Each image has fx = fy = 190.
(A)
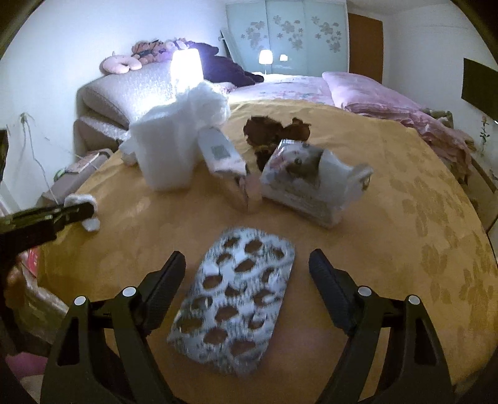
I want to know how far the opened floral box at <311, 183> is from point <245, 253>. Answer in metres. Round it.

0.07

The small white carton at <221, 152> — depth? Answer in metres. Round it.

0.17

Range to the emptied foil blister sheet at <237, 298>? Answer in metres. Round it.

0.10

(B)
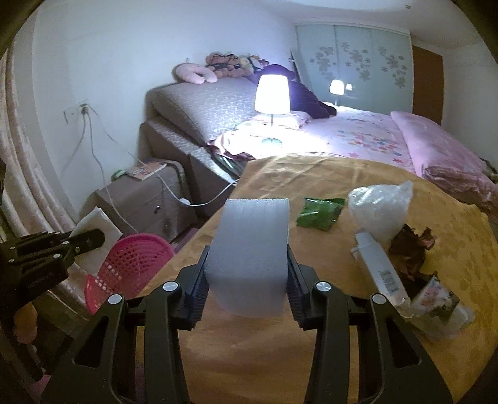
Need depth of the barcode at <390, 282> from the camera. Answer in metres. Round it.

0.13

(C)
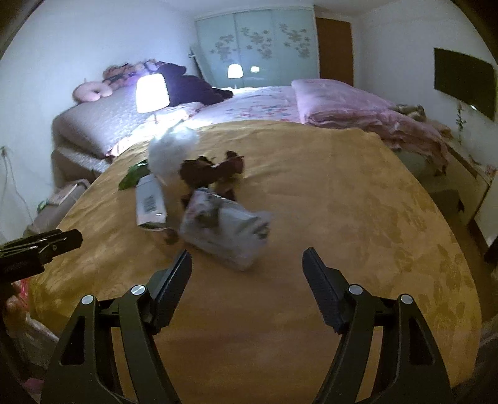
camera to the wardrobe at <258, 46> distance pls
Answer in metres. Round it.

2.60

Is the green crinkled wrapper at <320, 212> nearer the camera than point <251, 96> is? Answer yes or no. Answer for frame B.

Yes

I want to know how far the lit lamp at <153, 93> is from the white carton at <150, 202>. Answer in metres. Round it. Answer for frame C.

0.84

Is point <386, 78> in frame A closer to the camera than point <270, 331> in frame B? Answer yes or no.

No

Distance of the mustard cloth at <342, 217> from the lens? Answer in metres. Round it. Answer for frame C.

0.18

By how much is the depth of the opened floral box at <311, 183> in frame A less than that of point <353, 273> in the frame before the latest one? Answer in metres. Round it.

0.05

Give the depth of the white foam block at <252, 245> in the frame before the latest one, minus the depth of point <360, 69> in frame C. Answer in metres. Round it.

-2.56

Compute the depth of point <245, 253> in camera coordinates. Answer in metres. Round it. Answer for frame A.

0.13

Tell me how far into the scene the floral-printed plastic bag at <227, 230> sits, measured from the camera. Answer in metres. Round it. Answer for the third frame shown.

0.13

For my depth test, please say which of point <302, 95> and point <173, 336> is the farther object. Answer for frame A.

point <302, 95>

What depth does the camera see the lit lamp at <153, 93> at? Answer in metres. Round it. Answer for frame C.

0.73

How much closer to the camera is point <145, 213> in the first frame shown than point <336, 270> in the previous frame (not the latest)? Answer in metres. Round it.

0.03

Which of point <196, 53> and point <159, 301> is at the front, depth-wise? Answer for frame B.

point <159, 301>

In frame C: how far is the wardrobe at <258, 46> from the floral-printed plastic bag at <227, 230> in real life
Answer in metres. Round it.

3.80

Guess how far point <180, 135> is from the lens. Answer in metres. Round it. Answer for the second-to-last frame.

1.02

